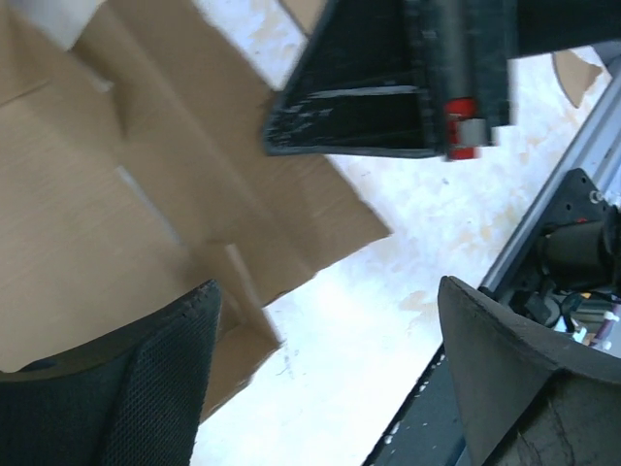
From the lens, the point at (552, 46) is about 12.1 centimetres away.
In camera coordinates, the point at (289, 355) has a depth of 28.4 centimetres.
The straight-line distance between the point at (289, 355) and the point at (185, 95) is 17.6 centimetres.
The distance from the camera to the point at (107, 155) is 25.3 centimetres.
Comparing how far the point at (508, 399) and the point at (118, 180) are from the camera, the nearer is the point at (508, 399).
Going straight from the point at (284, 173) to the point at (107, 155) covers 12.5 centimetres.
